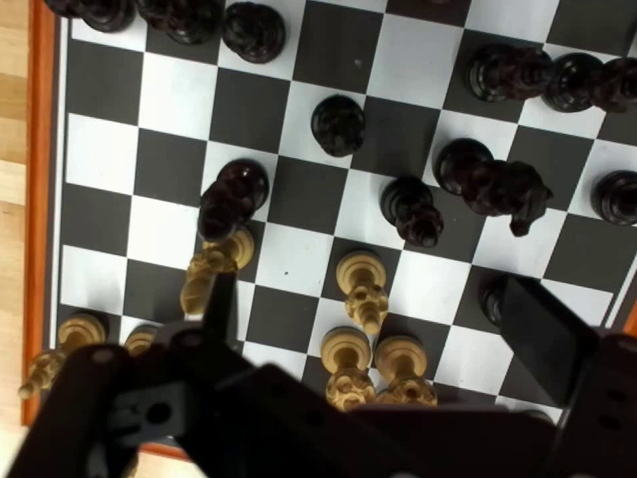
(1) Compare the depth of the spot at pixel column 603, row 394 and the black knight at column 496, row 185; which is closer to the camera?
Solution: the spot at pixel column 603, row 394
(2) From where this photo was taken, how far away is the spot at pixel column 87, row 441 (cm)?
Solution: 8.1 cm
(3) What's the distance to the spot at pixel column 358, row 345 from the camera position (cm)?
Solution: 29.1 cm
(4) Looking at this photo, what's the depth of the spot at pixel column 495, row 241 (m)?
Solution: 0.280 m
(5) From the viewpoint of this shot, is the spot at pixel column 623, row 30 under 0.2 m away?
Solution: no
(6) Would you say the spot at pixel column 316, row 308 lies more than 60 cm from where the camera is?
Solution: no
